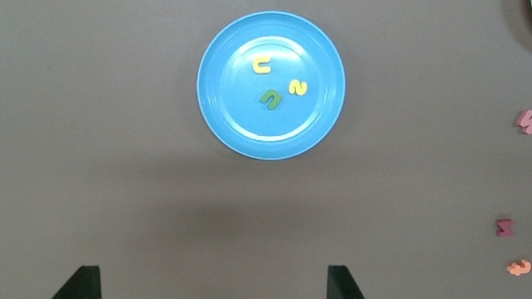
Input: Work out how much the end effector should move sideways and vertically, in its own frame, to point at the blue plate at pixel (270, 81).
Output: The alignment correction needed for the blue plate at pixel (270, 81) in the end effector's frame is 0.052 m to the right and 0.094 m up.
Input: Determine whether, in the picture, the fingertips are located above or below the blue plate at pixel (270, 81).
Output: The fingertips appear below the blue plate at pixel (270, 81) in the picture.
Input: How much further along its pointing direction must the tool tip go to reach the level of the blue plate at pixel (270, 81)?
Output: Projected onto the approach axis, the distance from the fingertips to the blue plate at pixel (270, 81) comes to 0.375 m.
